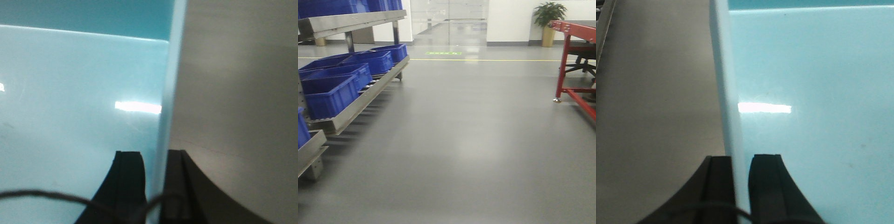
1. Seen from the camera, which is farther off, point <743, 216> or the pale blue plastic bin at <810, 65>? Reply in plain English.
The pale blue plastic bin at <810, 65>, by depth.
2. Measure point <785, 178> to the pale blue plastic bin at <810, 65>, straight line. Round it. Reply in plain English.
Estimated: 12 cm.
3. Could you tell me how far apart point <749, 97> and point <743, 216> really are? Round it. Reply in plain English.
Roughly 10 cm.
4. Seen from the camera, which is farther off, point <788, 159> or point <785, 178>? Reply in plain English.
That would be point <788, 159>.
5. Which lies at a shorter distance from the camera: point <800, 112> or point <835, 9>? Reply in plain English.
That would be point <800, 112>.
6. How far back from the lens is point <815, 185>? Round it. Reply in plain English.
Looks like 16 cm.
